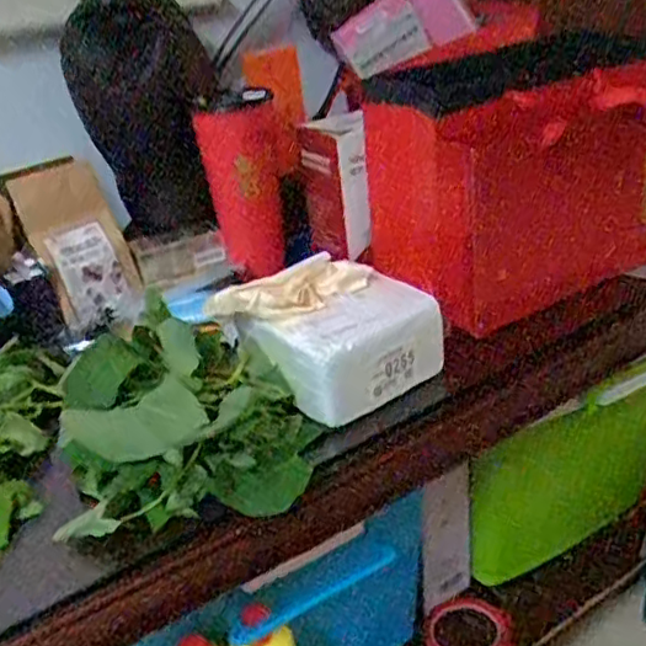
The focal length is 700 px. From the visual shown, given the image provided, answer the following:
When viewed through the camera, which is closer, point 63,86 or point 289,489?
point 289,489

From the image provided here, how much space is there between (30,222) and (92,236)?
71 millimetres

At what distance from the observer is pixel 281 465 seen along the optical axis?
0.569 meters

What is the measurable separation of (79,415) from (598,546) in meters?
0.677

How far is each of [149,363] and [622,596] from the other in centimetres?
68.6

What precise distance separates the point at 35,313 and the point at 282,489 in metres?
0.391

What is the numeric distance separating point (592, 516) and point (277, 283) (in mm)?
517

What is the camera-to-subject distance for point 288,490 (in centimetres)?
56.9

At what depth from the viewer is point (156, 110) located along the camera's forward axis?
0.837 metres

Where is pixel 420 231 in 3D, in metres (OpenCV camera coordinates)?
(0.108, -0.101, 0.774)

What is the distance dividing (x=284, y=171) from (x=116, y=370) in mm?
371

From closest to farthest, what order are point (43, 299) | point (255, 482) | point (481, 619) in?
1. point (255, 482)
2. point (43, 299)
3. point (481, 619)

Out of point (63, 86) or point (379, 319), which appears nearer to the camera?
point (379, 319)

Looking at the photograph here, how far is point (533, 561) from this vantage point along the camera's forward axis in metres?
0.895

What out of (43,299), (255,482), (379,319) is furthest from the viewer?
(43,299)

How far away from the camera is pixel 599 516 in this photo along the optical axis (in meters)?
0.874

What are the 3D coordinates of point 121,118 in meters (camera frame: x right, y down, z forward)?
(-0.248, -0.251, 0.863)

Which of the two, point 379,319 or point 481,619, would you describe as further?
point 481,619

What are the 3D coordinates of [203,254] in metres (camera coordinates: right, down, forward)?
(-0.155, -0.090, 0.910)

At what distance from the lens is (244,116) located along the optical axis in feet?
2.708

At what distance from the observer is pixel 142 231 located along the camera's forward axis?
36.56 inches

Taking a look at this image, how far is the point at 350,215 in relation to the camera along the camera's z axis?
829mm

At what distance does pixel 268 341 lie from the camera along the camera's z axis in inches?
25.10
